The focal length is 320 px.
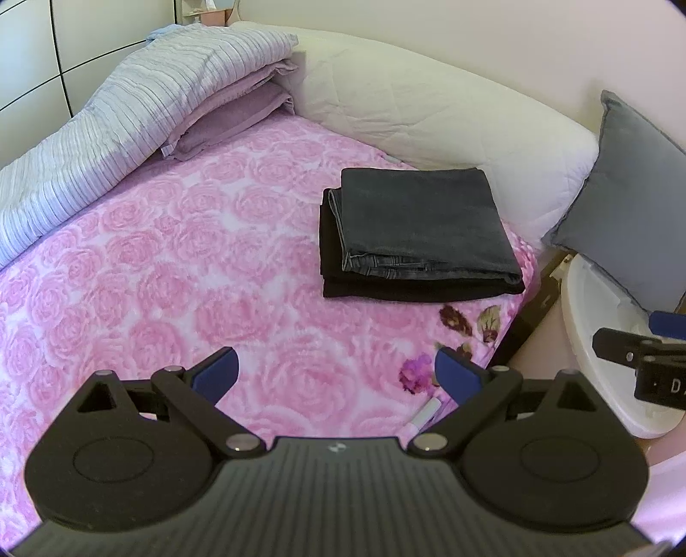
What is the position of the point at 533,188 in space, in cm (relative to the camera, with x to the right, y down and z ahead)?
(42.2, -20.6, 59.2)

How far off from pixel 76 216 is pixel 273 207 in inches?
21.37

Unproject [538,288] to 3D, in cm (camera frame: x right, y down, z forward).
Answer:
(50.8, 1.5, 71.8)

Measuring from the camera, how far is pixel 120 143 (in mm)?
590

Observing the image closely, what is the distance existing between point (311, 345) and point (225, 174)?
0.500m

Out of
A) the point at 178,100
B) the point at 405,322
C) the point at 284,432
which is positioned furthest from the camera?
the point at 178,100

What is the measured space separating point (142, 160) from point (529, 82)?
3.236 ft

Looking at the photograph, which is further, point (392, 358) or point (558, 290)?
point (558, 290)

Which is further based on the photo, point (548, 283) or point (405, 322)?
point (548, 283)

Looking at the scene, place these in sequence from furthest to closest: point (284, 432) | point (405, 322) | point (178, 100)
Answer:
point (178, 100) > point (405, 322) > point (284, 432)

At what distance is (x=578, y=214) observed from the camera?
1.882 ft

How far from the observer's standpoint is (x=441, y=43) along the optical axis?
644 mm

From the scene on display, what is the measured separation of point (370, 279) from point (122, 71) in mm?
934

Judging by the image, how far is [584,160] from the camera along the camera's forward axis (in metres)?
0.517

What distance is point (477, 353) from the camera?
1.477 ft

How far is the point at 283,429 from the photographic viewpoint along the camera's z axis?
0.356 meters

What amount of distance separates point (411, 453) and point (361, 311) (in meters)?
0.415

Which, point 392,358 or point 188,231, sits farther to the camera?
point 188,231

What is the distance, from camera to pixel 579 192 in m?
0.567

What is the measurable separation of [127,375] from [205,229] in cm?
32.0

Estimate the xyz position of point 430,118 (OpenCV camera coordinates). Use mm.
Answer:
(206, -379, 652)

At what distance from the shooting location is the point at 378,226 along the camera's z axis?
20.46 inches

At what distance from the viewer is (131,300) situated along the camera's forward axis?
477 millimetres
